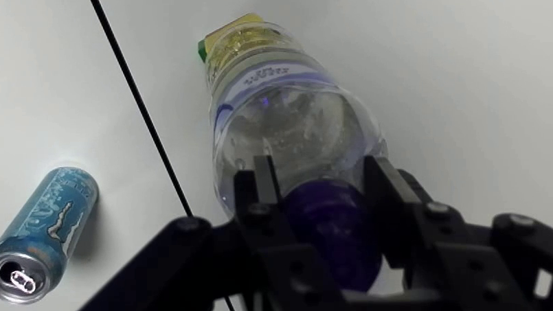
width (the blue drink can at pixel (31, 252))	0.060 m.
